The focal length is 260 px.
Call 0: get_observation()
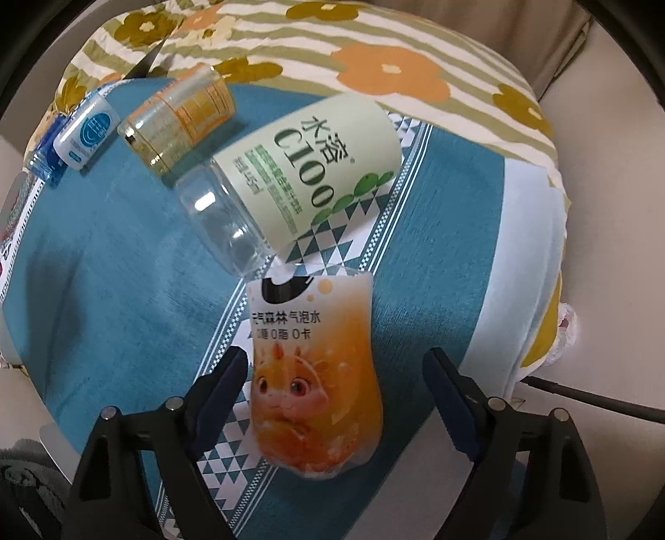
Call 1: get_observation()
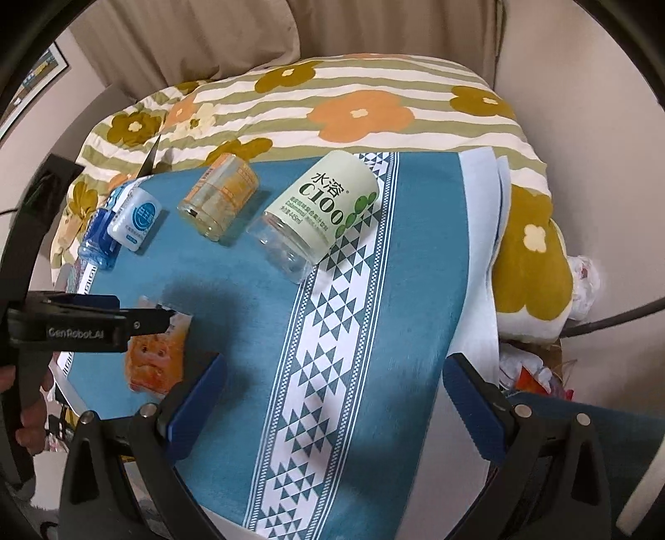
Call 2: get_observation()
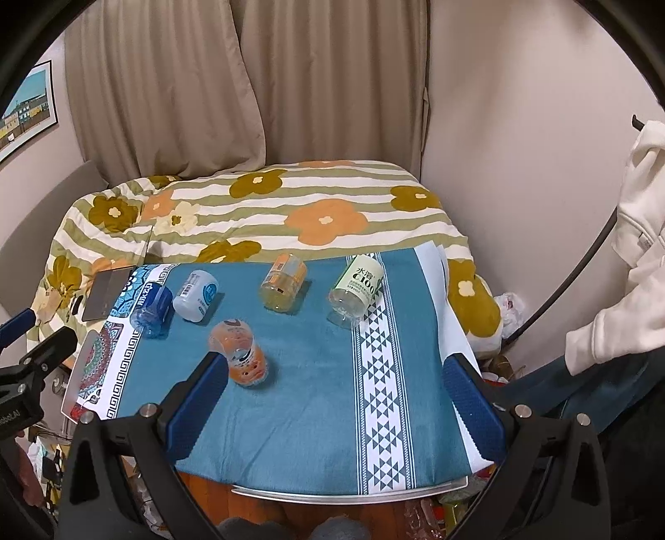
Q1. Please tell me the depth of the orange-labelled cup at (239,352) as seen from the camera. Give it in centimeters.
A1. 28.5

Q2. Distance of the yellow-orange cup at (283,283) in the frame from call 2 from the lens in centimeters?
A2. 38.6

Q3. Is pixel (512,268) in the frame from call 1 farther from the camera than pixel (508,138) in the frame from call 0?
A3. no

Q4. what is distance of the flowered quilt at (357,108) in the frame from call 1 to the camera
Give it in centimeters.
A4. 58.7

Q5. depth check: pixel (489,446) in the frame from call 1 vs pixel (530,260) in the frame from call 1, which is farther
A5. pixel (530,260) in the frame from call 1

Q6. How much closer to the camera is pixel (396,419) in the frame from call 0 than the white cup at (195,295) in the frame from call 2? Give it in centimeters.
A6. 24.0

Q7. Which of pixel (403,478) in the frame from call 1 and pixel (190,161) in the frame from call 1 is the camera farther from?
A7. pixel (190,161) in the frame from call 1

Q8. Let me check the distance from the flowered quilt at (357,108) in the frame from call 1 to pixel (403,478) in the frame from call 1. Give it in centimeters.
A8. 77.0

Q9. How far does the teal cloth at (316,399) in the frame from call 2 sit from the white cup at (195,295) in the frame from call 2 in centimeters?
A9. 24.8

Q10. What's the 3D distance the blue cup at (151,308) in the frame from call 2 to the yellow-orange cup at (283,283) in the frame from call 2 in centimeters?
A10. 23.9

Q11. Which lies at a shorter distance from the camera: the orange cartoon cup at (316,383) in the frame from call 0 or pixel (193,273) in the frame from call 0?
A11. orange cartoon cup at (316,383) in the frame from call 0

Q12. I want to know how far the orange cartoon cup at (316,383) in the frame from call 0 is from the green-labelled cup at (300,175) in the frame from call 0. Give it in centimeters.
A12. 8.2

